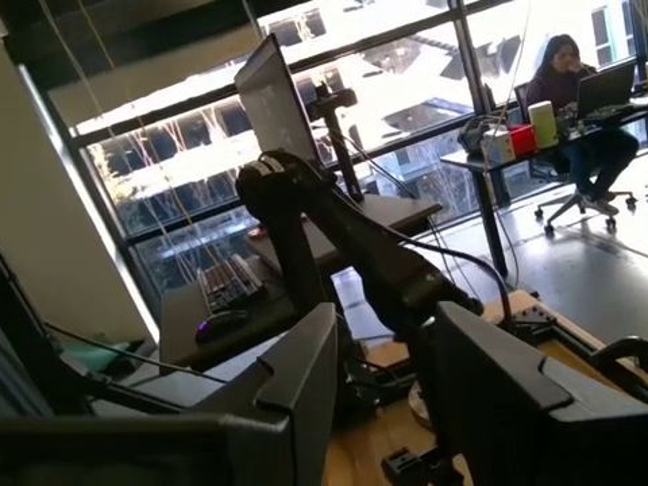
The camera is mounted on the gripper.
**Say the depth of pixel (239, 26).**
3.30m

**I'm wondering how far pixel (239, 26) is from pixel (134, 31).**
0.75m

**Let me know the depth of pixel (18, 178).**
3.24m

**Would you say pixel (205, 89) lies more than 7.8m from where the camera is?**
no

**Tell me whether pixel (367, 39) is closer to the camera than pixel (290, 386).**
no

